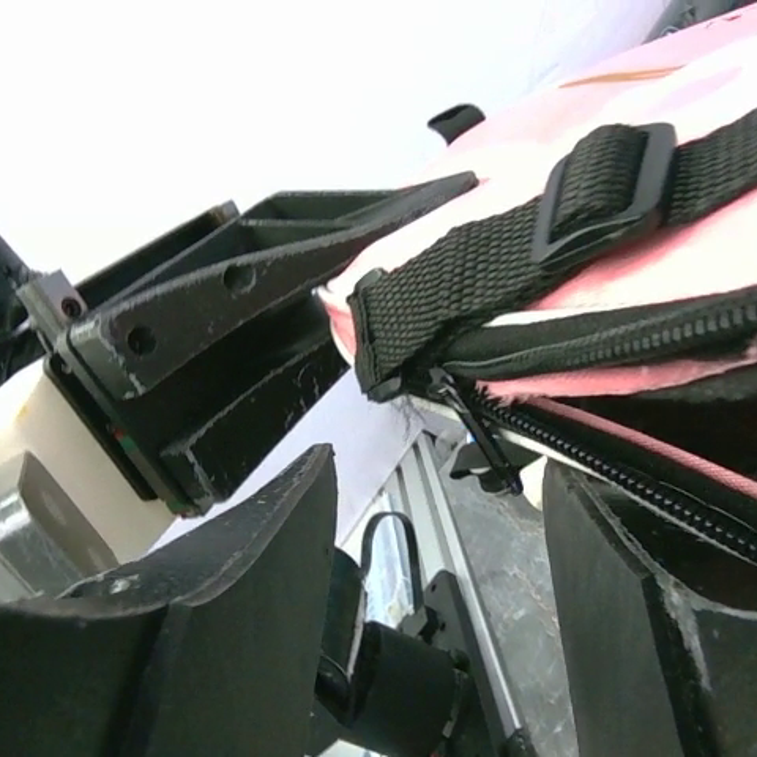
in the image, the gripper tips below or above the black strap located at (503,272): below
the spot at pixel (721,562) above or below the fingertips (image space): below
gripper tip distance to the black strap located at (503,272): 58 millimetres
